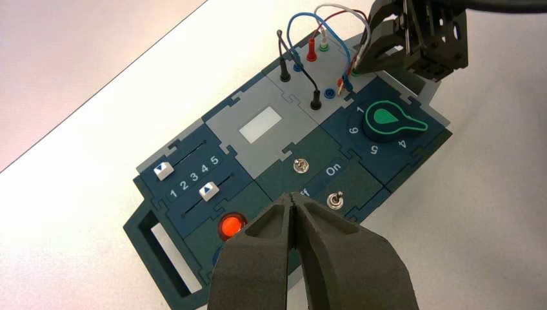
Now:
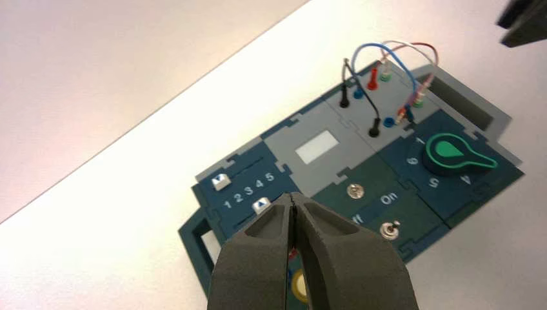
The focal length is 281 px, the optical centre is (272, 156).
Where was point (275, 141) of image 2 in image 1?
[217, 122]
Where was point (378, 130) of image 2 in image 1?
[320, 102]
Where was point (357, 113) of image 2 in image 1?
[298, 86]
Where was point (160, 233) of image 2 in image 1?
[108, 230]
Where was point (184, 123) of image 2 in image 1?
[122, 110]
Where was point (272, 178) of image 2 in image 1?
[217, 161]
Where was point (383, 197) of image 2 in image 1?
[328, 169]
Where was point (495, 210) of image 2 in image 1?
[431, 169]
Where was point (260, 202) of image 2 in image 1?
[205, 187]
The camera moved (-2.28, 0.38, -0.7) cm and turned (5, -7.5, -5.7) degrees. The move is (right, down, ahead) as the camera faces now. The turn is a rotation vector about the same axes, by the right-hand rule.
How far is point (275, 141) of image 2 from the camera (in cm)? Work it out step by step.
Same point in image 1: (217, 122)
Lens distortion: small
Corrected for the turn = (217, 122) rotated by (-5, 7.5, 5.7) degrees = (257, 144)
Shift in x = 257 - 275 = -18 px
Pixels from centre = 257 - 272 = -15 px
Depth = (focal length · move right - pixels from centre · move ahead) / shift = (281 · (-2.28) - (-15) · (-0.7)) / (-18) = (-640.68 - 10.5) / (-18) = -651.18 / (-18) = 36.2 cm
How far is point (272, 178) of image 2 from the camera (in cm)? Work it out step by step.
Same point in image 1: (217, 161)
Lens distortion: small
Corrected for the turn = (217, 161) rotated by (-5, 7.5, 5.7) degrees = (253, 182)
Shift in x = 253 - 272 = -19 px
Pixels from centre = 253 - 272 = -19 px
Depth = (focal length · move right - pixels from centre · move ahead) / shift = (281 · (-2.28) - (-19) · (-0.7)) / (-19) = (-640.68 - 13.3) / (-19) = -653.98 / (-19) = 34.4 cm
